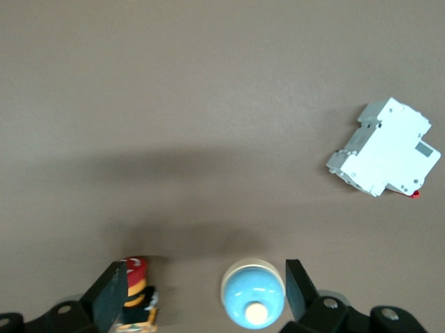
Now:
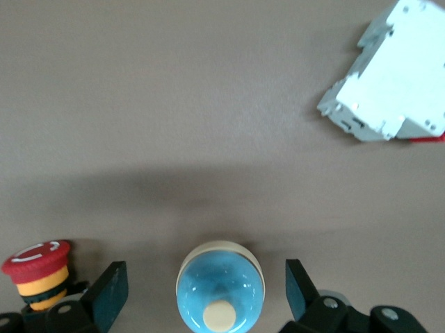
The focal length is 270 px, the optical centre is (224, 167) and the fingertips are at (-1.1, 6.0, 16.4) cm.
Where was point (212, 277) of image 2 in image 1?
[249, 286]
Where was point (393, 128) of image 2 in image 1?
[379, 190]
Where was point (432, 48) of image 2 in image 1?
[407, 137]
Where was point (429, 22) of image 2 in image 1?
[406, 120]
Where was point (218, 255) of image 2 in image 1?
[253, 270]
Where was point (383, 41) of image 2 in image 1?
[374, 131]
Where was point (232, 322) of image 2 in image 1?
[265, 317]
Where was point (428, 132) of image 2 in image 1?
[403, 192]
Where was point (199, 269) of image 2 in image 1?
[239, 280]
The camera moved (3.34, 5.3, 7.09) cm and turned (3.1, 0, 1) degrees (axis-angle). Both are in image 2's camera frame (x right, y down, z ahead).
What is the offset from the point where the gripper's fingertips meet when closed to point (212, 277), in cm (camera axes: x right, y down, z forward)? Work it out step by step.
Same point in image 1: (249, 286)
Lens distortion: small
Without the rotation = (249, 286) rotated by (-3.1, 0, -1) degrees = (252, 303)
Parallax in x = 252 - 212 = 40 px
Pixels from centre = 252 - 224 = 28 px
Depth = (focal length * move right - pixels from centre * move ahead) / parallax = (270 * 3.34 - 28 * 7.09) / 40 = (901.8 - 198.52) / 40 = 703.28 / 40 = 17.6 cm
Right of the camera = (x - centre x) * depth / focal length = (212 - 224) * 17.6 / 270 = -0.8 cm
Down from the camera = (y - centre y) * depth / focal length = (277 - 167) * 17.6 / 270 = 7.2 cm
From the fingertips = (right, down, depth) - fingertips = (-0.8, 7.2, 17.6) - (-1.1, 6.0, 16.4) = (0.3, 1.2, 1.2) cm
Between the fingers? maybe
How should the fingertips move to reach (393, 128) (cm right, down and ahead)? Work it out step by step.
Same point in image 1: (379, 190)
Lens distortion: small
Without the rotation = (379, 190) rotated by (-3.1, 0, -1) degrees = (380, 202)
Parallax in y = 202 - 128 = 74 px
Pixels from centre = 202 - 167 = 35 px
Depth = (focal length * move down - pixels from centre * move ahead) / parallax = (270 * 5.3 - 35 * 7.09) / 74 = (1431 - 248.15) / 74 = 1182.85 / 74 = 16.0 cm
Right of the camera = (x - centre x) * depth / focal length = (393 - 224) * 16.0 / 270 = 10.0 cm
Down from the camera = (y - centre y) * depth / focal length = (128 - 167) * 16.0 / 270 = -2.3 cm
From the fingertips = (right, down, depth) - fingertips = (10.0, -2.3, 16.0) - (-1.1, 6.0, 16.4) = (11.1, -8.3, -0.4) cm
Between the fingers? no
